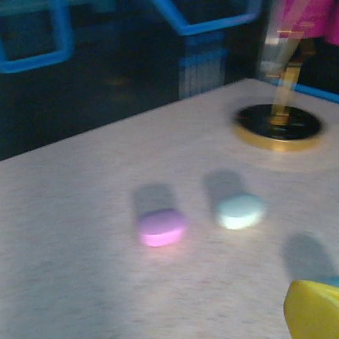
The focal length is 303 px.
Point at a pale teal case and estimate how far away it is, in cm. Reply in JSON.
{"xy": [240, 210], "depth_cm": 36.3}
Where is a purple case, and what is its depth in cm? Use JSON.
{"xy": [161, 227], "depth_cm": 35.0}
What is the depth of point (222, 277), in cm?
31.9
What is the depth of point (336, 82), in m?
0.69
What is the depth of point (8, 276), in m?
0.34
